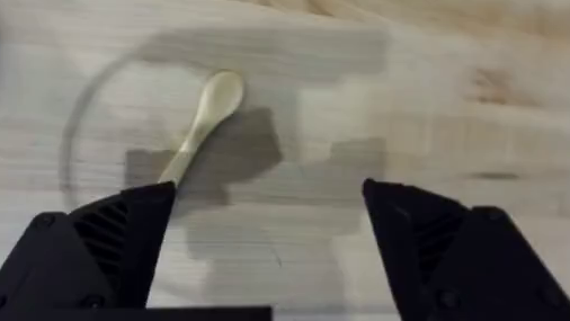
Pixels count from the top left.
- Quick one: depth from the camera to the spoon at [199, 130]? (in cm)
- about 27.3 cm
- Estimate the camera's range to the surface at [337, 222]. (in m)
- about 0.316 m
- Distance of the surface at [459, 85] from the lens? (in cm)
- about 32.2 cm
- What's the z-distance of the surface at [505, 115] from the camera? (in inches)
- about 13.3 in
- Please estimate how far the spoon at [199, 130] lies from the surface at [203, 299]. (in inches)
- about 4.9 in
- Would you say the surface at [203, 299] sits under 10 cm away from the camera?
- no
